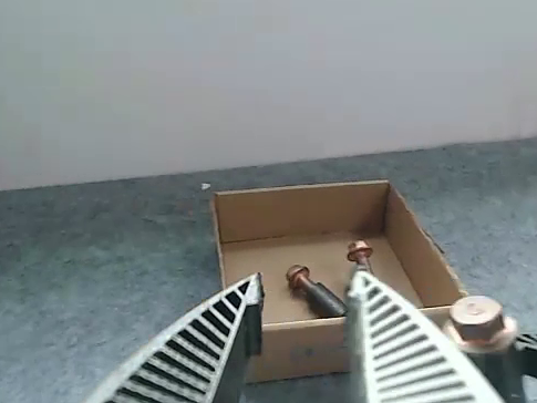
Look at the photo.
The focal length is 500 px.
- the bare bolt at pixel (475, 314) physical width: 0.6 in
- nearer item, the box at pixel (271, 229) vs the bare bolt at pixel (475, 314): the bare bolt
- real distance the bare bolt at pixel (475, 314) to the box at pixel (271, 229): 11.5 in
